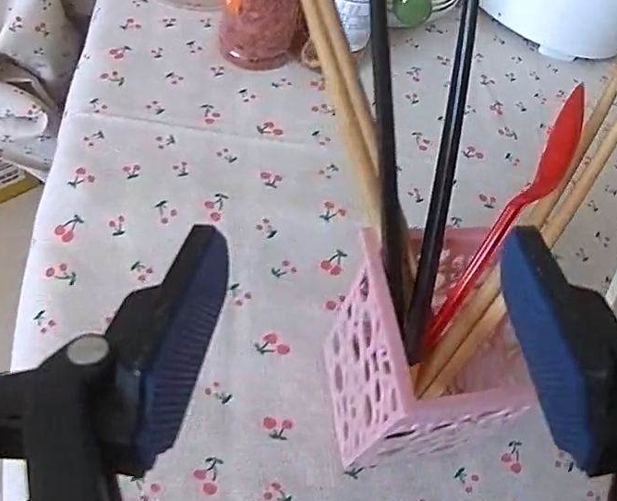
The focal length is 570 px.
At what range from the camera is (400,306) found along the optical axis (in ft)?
0.719

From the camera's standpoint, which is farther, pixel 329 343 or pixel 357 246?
pixel 357 246

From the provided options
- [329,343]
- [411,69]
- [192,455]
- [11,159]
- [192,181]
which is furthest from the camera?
[11,159]

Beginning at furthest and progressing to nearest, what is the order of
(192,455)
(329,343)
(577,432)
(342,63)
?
(329,343) → (192,455) → (342,63) → (577,432)

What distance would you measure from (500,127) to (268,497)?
12.80 inches

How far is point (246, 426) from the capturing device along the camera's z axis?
0.854ft

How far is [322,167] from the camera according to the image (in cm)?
36.0

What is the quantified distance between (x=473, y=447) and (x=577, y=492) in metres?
0.066

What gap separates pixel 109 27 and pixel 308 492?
1.123 feet

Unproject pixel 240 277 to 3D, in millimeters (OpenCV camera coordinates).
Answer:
(-36, 15, 306)

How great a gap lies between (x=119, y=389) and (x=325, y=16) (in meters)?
0.124

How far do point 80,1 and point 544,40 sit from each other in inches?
18.47

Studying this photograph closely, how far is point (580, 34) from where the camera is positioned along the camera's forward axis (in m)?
0.469

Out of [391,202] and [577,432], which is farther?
[391,202]

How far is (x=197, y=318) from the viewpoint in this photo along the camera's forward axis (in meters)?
0.107

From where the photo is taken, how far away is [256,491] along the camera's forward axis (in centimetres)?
24.2

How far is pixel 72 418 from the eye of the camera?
73 millimetres

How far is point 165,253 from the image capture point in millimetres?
303

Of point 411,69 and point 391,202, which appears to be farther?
point 411,69

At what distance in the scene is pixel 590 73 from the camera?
1.647ft

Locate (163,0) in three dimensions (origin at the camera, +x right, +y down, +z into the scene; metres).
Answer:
(-0.121, -0.196, 0.417)

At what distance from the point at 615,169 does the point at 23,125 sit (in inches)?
22.42

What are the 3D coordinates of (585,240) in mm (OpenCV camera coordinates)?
(195, 1, 373)
